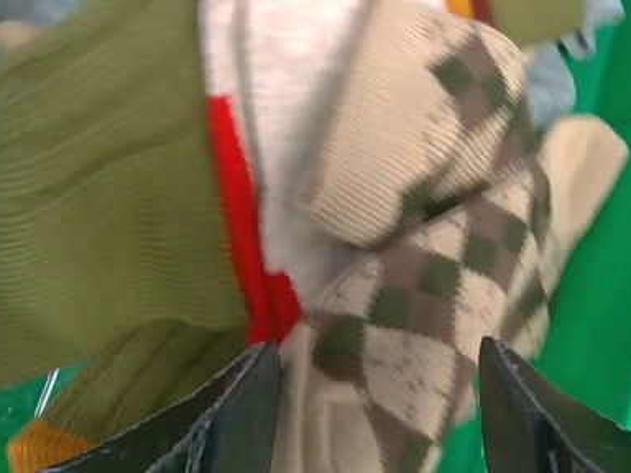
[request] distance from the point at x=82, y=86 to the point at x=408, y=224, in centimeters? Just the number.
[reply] 8.4
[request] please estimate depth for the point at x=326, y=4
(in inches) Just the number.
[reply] 6.5
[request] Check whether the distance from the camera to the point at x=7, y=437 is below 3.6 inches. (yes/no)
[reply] no
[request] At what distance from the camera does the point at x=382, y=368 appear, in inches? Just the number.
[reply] 6.3
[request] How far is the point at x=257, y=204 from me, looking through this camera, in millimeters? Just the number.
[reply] 158
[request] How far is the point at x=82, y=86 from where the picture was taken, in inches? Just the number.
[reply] 5.5
